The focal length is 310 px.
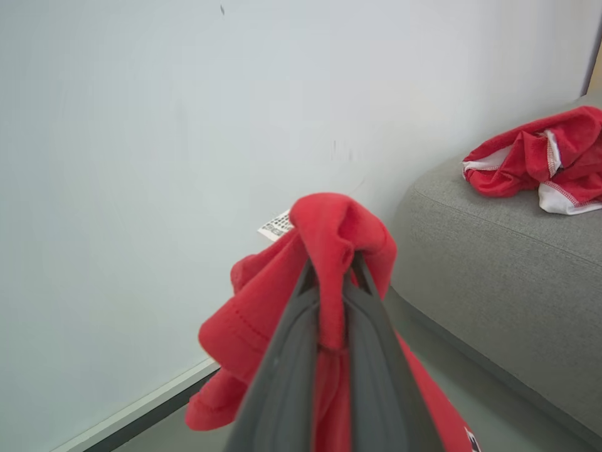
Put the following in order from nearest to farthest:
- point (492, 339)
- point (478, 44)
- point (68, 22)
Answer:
1. point (68, 22)
2. point (492, 339)
3. point (478, 44)

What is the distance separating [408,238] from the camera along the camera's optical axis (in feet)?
1.686

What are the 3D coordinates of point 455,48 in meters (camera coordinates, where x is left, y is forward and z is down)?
(-0.335, 0.634, -0.388)

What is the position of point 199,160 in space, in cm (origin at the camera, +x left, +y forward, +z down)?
(14.2, 45.0, -9.3)

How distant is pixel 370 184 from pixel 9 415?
2.314ft

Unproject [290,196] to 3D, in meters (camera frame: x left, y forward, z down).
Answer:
(0.018, 0.551, -0.052)

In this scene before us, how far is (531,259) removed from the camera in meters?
0.357

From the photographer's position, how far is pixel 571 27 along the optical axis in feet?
2.834

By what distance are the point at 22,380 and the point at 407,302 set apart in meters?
0.620

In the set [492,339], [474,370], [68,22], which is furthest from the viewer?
[474,370]

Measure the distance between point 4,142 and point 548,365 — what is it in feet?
2.294

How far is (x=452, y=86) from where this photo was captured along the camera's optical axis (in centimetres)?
67.4

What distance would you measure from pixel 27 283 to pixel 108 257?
3.67 inches

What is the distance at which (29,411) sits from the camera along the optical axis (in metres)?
0.442

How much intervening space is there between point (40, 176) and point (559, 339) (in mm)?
651

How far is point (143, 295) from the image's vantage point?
0.475 metres

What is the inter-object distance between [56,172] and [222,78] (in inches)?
9.13

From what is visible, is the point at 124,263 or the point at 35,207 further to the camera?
the point at 124,263

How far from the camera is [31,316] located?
40.5 cm

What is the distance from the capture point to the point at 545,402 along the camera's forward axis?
1.273ft

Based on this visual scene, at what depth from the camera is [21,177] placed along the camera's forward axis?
354 millimetres

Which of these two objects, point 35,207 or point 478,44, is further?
point 478,44
